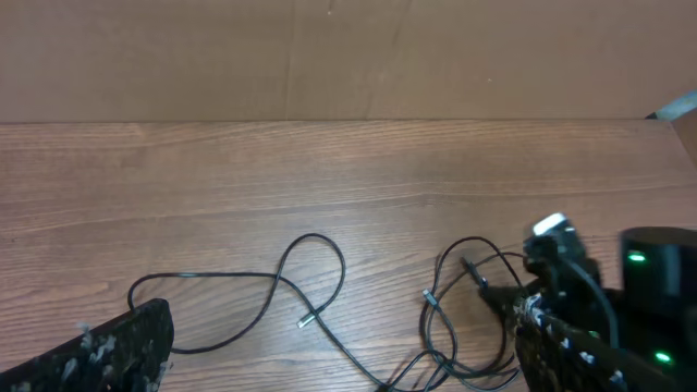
Prompt: Figure out whether the spot at pixel (679,317) or the spot at pixel (28,253) is nearer the camera.
Response: spot at pixel (679,317)

Prompt: Figure out whether the brown wall @ (327,54) or the spot at pixel (627,59) is nearer the camera.
Response: brown wall @ (327,54)

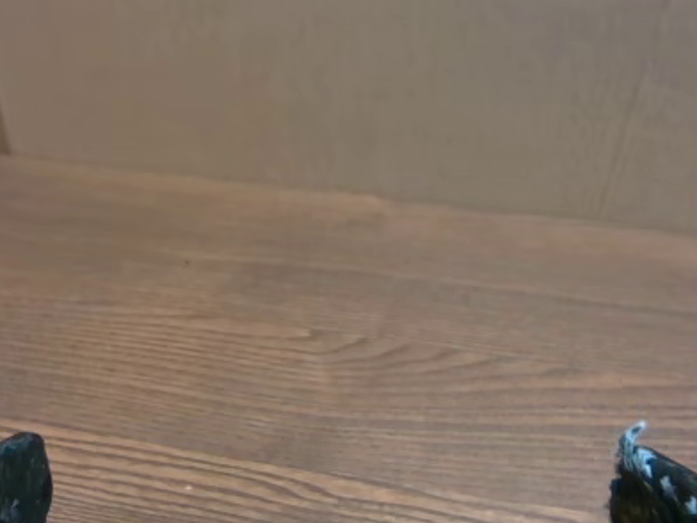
Prompt: Figure out whether the spot at pixel (614,102) or the spot at pixel (8,137) is nearer the camera.
Response: spot at pixel (614,102)

